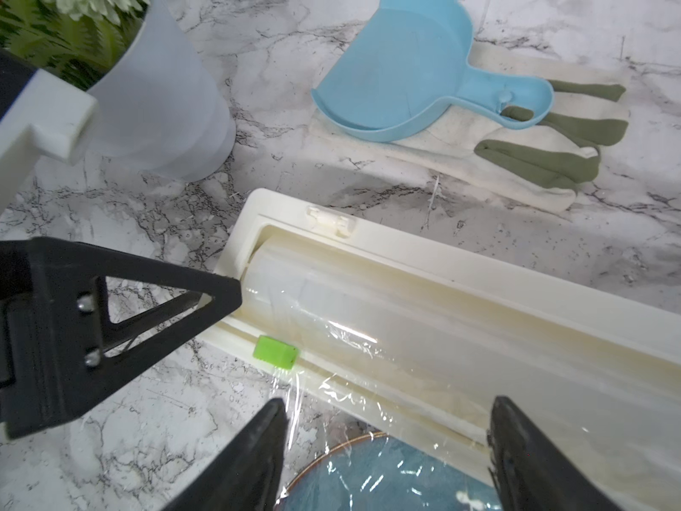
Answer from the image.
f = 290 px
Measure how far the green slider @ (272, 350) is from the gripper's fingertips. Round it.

It's 0.08 meters.

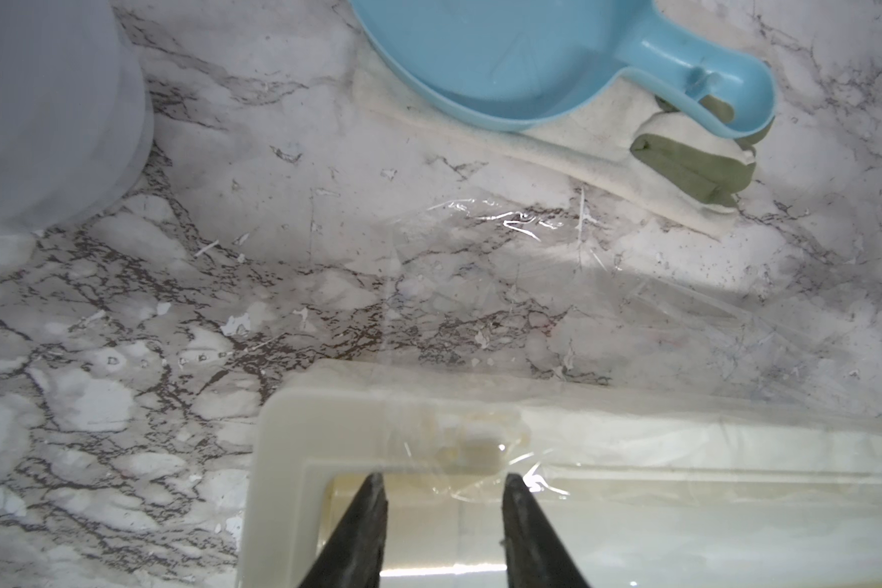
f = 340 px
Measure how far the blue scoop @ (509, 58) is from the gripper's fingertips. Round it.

It's 0.19 meters.

